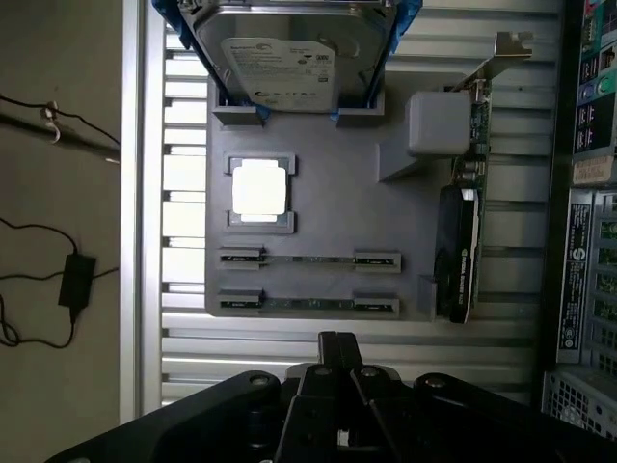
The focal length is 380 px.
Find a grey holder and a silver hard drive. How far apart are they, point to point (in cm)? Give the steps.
Grey holder: at (318, 217), depth ≈ 31.5 cm
Silver hard drive: at (290, 53), depth ≈ 20.6 cm
Gap in the image plane ≈ 8.6 cm
Depth gap = 31.5 - 20.6 = 10.9 cm
Distance = sqrt(gap in the image plane^2 + depth gap^2) = sqrt(8.6^2 + 10.9^2) = 13.9 cm
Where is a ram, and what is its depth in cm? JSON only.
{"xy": [308, 305], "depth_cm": 32.0}
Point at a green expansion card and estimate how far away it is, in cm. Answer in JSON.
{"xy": [469, 184], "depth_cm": 24.8}
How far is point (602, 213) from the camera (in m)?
0.291
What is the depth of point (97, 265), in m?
1.180
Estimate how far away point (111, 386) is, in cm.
120.2
